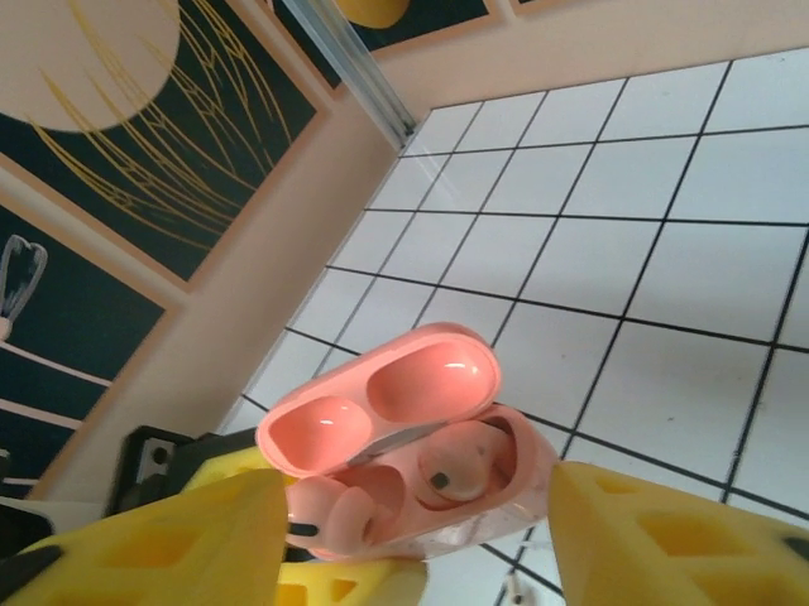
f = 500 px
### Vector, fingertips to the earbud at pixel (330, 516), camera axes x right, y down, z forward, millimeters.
(-18, 10, 12)

